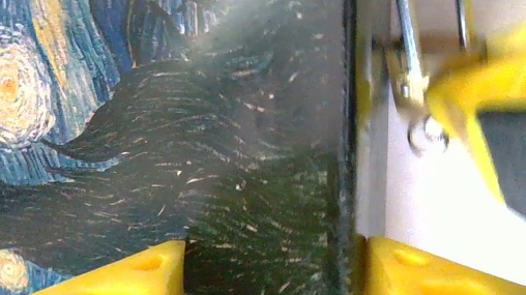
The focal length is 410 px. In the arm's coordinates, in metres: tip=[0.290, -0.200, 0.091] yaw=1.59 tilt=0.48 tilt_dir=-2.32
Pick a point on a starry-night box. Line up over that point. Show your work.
Starry-night box: pixel (149, 70)
Where the gripper would land: (281, 260)
Gap right in the picture ~ -0.032 m
Gap up in the picture ~ 0.044 m
Picture right, in the arm's axes = (cos(yaw), sin(yaw)) = (cos(1.59), sin(1.59)) = (-0.019, 1.000)
Picture up, in the arm's axes = (-sin(yaw), cos(yaw)) = (-1.000, -0.019)
Move = gap right * picture right + gap up * picture up = -0.032 * (-0.019, 1.000) + 0.044 * (-1.000, -0.019) = (-0.043, -0.033) m
New position = tip + move = (0.290, -0.200) + (-0.043, -0.033) = (0.247, -0.233) m
Length of the move = sqrt((-0.043)**2 + (-0.033)**2) = 0.054 m
Lined up already (within 0.02 m)? 0.054 >= 0.02, so no
